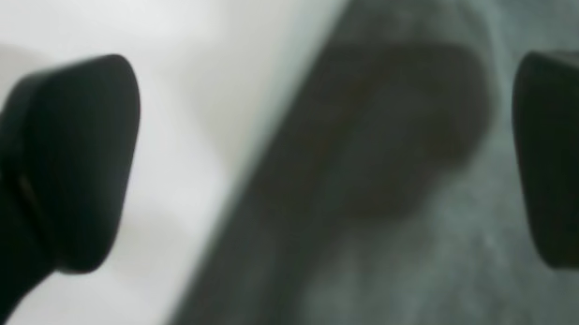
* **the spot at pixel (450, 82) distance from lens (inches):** 5.9
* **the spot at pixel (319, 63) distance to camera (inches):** 6.0
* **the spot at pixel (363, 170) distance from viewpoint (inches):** 6.0
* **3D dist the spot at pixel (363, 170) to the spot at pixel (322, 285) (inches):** 1.4
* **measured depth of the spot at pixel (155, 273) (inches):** 6.2
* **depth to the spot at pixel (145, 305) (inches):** 6.3
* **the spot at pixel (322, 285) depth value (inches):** 6.1
